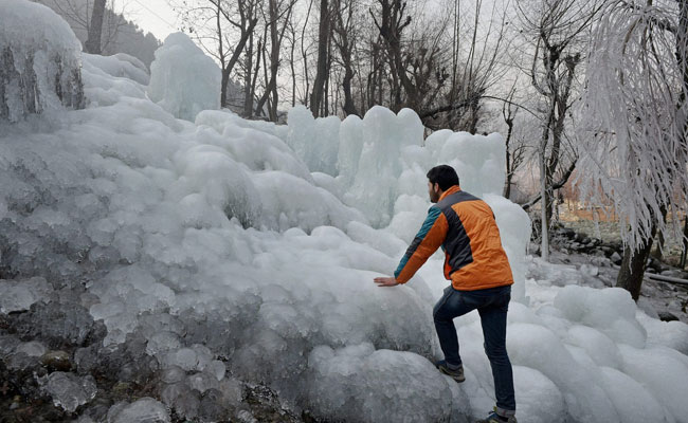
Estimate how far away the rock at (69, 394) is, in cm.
168.0
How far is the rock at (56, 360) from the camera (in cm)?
180.1
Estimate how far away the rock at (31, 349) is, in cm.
180.4
